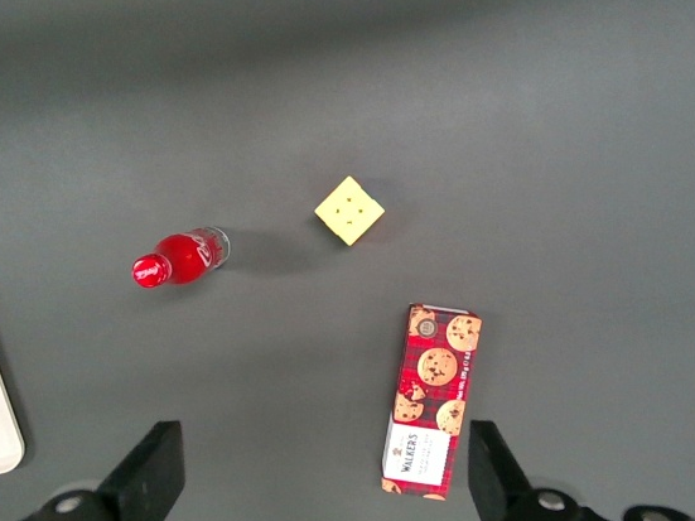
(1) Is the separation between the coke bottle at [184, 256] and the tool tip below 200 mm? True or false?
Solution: False.
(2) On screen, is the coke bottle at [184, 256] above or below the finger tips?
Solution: Above.
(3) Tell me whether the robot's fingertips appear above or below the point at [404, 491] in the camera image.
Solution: Above.
